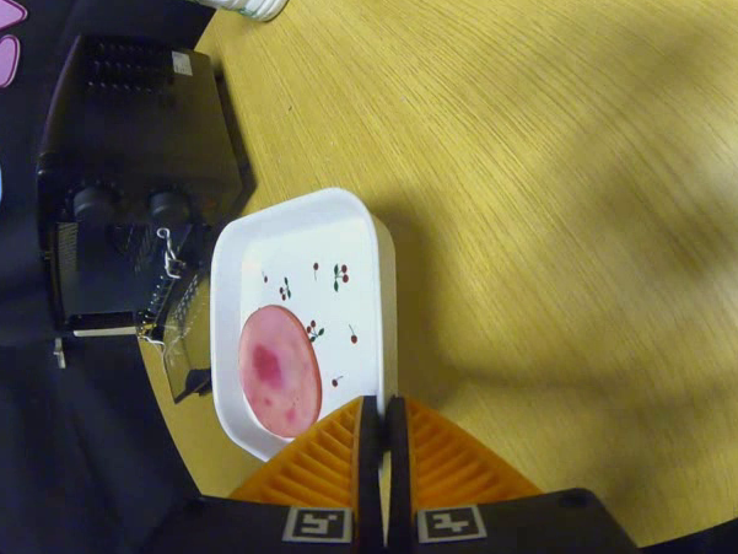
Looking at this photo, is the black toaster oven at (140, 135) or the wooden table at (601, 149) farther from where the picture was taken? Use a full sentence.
Measured from the camera, the farther of the black toaster oven at (140, 135) and the wooden table at (601, 149) is the black toaster oven.
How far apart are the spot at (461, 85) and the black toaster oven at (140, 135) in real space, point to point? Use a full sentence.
Between the spot at (461, 85) and the black toaster oven at (140, 135), the distance is 25.2 centimetres.
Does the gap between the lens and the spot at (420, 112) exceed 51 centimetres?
nope
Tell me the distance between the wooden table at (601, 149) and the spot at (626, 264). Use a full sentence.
The actual distance between the wooden table at (601, 149) and the spot at (626, 264) is close to 5.8 centimetres.
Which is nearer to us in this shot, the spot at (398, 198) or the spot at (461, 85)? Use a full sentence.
For the spot at (398, 198) versus the spot at (461, 85), closer to the camera is the spot at (461, 85).
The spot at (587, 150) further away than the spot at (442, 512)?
yep
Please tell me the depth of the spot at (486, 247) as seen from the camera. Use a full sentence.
Looking through the camera, the spot at (486, 247) is about 18.9 centimetres away.
